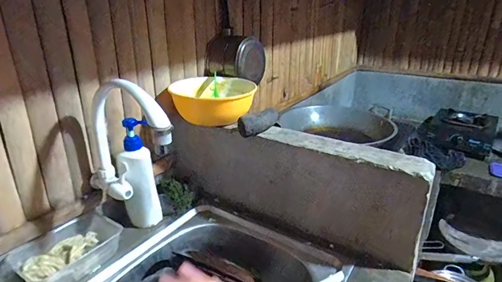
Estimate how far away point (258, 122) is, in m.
0.713
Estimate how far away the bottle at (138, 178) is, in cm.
70.3
